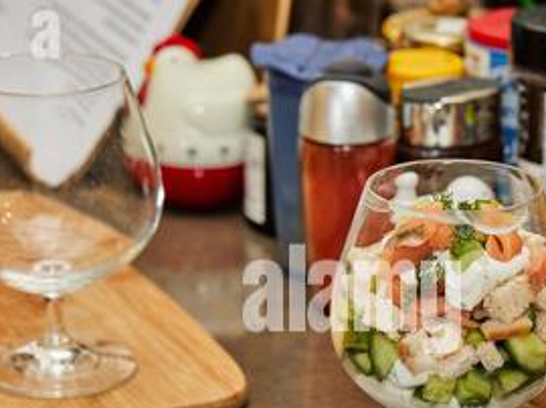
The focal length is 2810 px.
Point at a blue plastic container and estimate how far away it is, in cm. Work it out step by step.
Position in the image: (286, 114)
Opposite edges: (280, 259), (314, 37)
Apparent size = √((314 - 280)² + (259 - 37)²) = 225 px
Physical size ≈ 11.8 cm
Distance = focal length × physical size / apparent size = 2810 × 11.8 / 225 = 147.4 cm
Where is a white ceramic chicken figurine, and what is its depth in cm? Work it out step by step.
Position in the image: (199, 122)
Opposite edges: (189, 41), (207, 205)
Apparent size = √((207 - 189)² + (205 - 41)²) = 165 px
Physical size ≈ 9.1 cm
Distance = focal length × physical size / apparent size = 2810 × 9.1 / 165 = 155.0 cm
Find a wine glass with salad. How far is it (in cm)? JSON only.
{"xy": [449, 326], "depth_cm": 113.1}
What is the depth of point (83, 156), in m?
1.340
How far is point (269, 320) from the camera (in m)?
1.409
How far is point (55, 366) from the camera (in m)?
1.328
